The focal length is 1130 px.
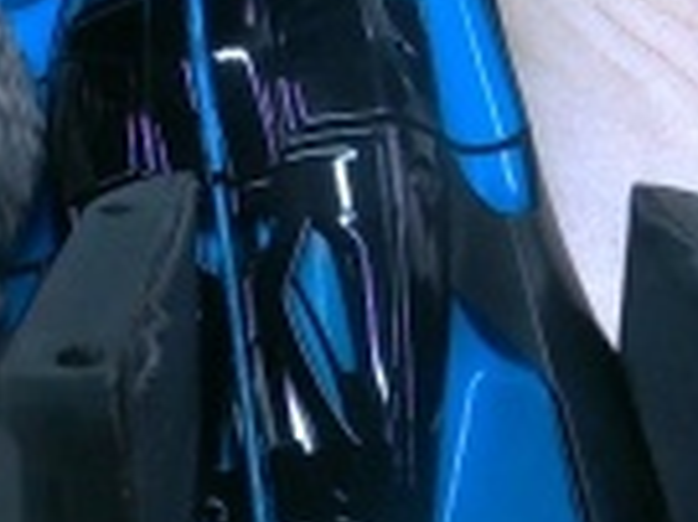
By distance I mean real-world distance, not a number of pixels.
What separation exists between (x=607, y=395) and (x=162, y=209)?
0.124 ft

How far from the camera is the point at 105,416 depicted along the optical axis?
0.220ft

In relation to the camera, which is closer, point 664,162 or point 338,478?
point 338,478

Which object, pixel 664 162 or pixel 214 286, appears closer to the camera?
pixel 214 286

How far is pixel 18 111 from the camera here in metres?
0.111

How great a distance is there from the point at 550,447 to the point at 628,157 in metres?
0.066

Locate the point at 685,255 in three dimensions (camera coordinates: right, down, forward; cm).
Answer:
(2.5, 0.0, 8.4)

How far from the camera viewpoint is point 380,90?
3.92 inches

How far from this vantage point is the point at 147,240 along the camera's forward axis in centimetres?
8.3

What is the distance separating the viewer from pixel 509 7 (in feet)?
0.508

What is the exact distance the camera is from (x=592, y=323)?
3.71 inches

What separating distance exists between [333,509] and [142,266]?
0.023 metres

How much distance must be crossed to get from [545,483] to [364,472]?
0.013 m

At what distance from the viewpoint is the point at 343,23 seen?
0.105 meters

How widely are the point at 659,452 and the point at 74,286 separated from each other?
0.152ft

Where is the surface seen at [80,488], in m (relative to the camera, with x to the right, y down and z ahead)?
(-0.016, 0.014, 0.069)

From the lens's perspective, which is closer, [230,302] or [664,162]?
[230,302]

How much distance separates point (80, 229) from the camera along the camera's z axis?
0.084 m

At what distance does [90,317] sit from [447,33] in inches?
2.00

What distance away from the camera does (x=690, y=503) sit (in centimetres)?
8.3

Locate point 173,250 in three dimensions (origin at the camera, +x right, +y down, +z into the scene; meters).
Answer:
(-0.013, -0.001, 0.082)
